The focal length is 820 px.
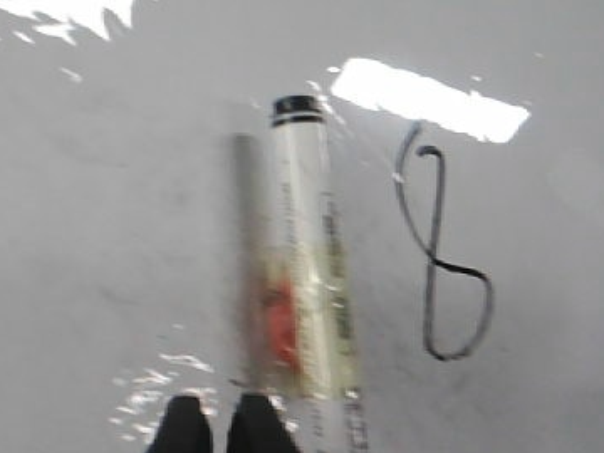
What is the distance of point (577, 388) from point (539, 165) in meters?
0.101

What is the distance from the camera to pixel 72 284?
7.94 inches

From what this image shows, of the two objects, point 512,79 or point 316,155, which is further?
point 512,79

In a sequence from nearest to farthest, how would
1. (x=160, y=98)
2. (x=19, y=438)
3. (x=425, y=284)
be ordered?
(x=19, y=438), (x=160, y=98), (x=425, y=284)

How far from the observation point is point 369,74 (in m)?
0.302

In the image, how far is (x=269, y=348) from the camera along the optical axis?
9.61 inches

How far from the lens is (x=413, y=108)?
0.319 metres

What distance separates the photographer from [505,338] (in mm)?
348

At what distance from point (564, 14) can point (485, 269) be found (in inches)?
6.17

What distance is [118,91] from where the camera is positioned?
21.9cm

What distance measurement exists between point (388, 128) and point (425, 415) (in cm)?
10.4

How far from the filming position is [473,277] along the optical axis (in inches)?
13.24

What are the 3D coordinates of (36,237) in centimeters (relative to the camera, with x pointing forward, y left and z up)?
(19.6, 6.4, -0.3)

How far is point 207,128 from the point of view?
24.0cm

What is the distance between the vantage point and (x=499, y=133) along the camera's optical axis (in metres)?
0.364

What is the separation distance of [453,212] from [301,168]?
0.114 m

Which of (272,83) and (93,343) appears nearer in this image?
(93,343)

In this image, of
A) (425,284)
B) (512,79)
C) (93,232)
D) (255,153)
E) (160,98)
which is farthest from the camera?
(512,79)

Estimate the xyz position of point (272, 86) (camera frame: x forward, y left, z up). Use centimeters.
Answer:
(26.3, 0.9, 4.5)

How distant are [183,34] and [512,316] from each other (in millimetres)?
192

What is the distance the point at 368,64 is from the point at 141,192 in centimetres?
11.6

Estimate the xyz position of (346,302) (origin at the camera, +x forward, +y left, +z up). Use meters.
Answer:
(0.236, -0.012, -0.022)

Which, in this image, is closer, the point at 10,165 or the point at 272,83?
the point at 10,165
